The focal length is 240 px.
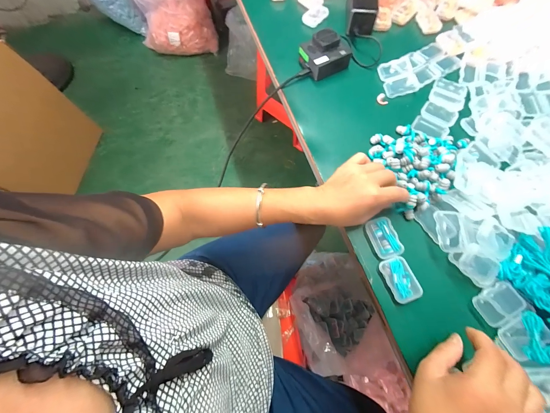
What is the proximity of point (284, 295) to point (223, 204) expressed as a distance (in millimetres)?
334

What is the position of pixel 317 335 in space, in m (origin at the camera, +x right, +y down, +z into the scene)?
(0.085, 0.261, 0.481)

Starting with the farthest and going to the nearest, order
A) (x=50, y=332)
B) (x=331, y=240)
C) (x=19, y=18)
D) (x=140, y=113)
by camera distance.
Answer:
(x=19, y=18) > (x=140, y=113) > (x=331, y=240) > (x=50, y=332)

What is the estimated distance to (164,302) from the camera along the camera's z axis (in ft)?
0.87

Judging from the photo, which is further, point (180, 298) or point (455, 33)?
point (455, 33)

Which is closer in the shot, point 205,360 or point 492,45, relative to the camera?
point 205,360

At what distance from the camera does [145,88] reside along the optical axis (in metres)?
1.54

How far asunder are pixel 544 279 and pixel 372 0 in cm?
53.7

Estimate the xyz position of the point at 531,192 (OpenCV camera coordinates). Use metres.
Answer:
(0.350, -0.019, 0.326)

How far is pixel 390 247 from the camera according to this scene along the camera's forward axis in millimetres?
328

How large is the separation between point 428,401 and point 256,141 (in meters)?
1.22

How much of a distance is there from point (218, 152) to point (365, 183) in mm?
1089

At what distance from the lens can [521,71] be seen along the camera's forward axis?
44.5 cm

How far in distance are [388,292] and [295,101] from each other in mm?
362

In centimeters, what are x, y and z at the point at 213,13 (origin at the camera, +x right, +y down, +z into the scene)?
(-42.3, -132.6, 164.0)

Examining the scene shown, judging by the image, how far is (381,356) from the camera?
793mm

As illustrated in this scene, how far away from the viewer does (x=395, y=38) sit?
1.639 ft

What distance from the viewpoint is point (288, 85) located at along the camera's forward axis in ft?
1.50

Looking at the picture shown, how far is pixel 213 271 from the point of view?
1.413 ft

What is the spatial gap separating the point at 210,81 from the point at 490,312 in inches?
64.25

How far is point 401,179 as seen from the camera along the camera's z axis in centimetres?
36.2

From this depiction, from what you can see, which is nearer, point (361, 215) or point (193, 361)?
point (193, 361)

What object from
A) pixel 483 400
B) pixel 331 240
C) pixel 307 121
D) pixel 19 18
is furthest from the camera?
pixel 19 18
